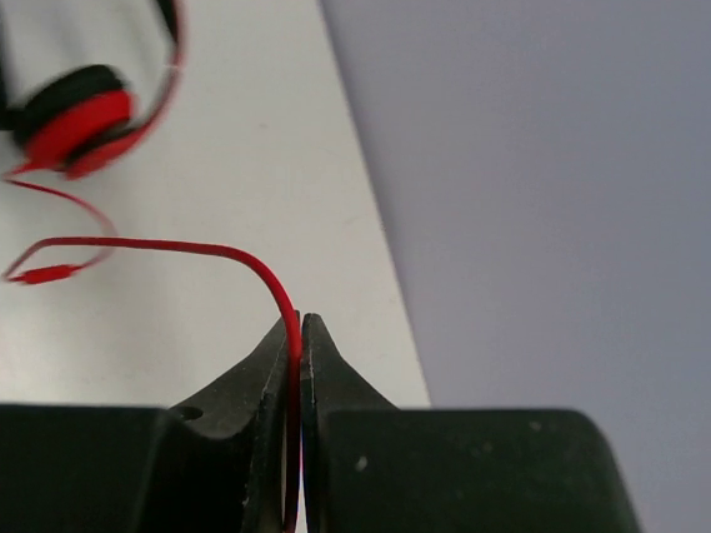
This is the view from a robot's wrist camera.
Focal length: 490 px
est. length of the red ear cup at (86, 105) = 8.5 centimeters
